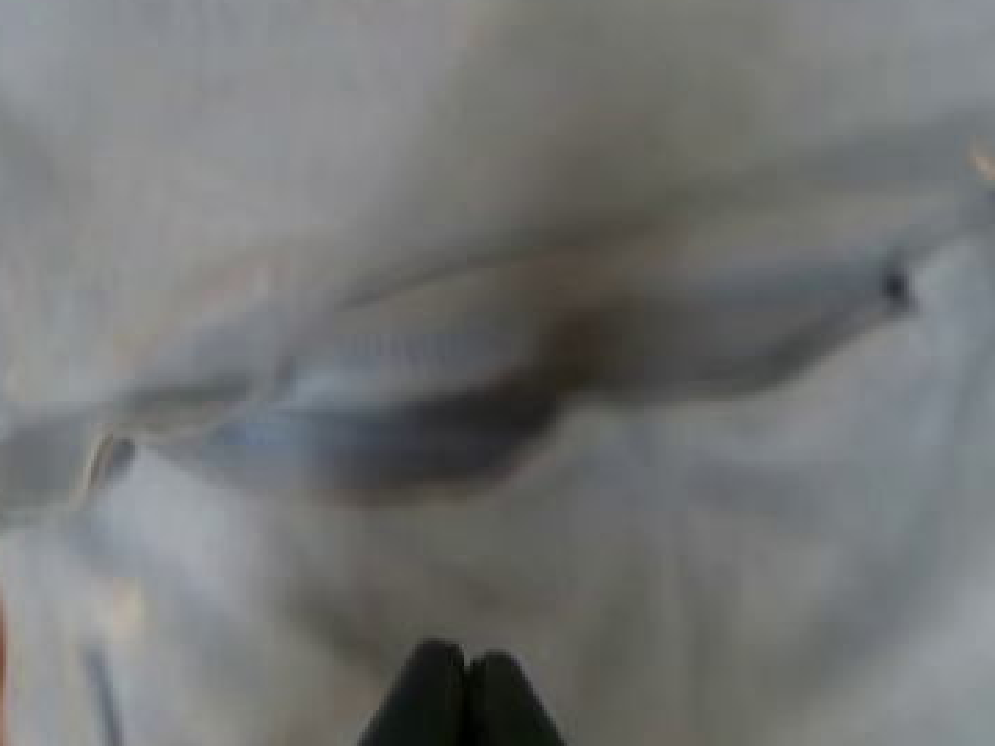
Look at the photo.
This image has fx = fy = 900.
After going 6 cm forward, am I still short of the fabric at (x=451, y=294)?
Yes.
